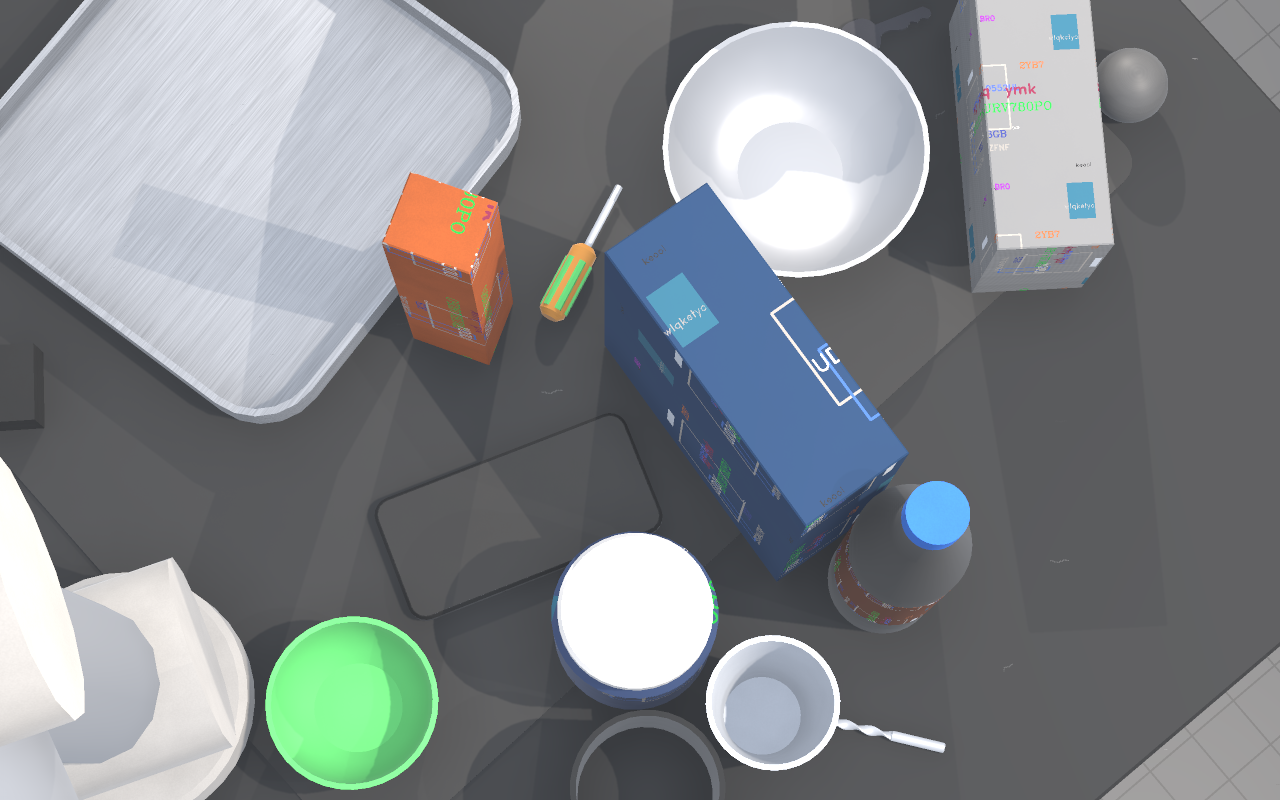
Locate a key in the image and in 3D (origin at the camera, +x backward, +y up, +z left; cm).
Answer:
[890,25], at (-139.1, 21.9, -14.6)

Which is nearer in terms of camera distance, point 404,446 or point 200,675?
point 200,675

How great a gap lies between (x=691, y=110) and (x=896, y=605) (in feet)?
1.052

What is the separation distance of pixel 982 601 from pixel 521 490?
10.40 inches

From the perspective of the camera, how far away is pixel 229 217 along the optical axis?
53.60 inches

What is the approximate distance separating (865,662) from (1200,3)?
942 mm

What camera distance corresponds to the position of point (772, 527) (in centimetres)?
122.1

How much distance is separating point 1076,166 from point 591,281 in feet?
0.919

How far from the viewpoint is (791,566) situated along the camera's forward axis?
1.294m

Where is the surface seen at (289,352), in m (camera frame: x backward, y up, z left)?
(-1.346, 0.027, 0.198)

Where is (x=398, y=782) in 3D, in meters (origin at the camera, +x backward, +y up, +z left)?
(-1.299, -0.209, 0.132)

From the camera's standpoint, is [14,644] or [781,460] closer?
[14,644]

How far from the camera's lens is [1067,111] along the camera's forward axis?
1.288 meters

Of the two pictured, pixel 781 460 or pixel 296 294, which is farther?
pixel 296 294

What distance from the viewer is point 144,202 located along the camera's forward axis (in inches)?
53.65

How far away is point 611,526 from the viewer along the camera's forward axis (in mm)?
1322

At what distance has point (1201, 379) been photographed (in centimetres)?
135.4

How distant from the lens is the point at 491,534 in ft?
4.332
